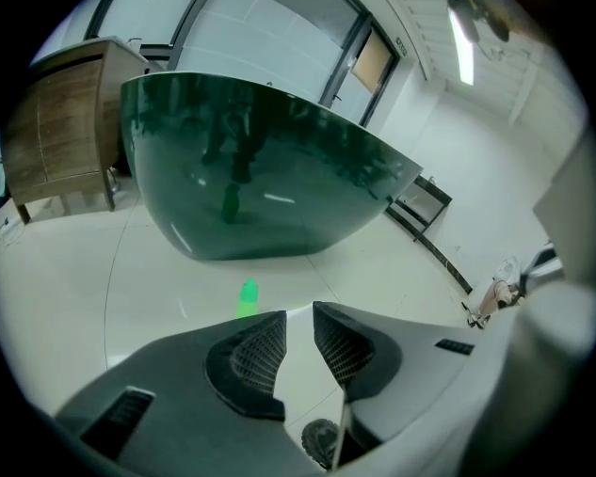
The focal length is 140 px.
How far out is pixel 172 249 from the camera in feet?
1.374

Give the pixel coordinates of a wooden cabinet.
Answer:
[61,129]

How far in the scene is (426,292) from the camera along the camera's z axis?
3.008ft

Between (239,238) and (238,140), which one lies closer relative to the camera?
(238,140)

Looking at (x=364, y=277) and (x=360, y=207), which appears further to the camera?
(x=364, y=277)

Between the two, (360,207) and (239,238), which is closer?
(239,238)

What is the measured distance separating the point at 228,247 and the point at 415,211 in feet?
8.842

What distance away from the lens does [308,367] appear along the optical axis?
1.069 feet

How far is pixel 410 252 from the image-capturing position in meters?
1.395

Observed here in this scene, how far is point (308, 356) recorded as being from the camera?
35.3 cm

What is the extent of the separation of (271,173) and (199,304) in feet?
1.329

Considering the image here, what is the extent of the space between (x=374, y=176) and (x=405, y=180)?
215 mm

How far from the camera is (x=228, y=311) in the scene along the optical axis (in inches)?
14.43

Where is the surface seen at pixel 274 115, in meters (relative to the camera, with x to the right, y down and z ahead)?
(-0.037, -0.196, 0.182)

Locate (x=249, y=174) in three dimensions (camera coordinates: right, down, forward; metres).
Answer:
(-0.093, -0.124, 0.255)

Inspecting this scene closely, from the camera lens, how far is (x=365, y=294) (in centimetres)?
63.7

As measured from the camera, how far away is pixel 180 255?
421mm

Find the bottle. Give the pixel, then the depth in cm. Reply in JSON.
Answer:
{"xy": [248, 299], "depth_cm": 22.8}

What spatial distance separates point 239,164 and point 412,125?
2997 millimetres
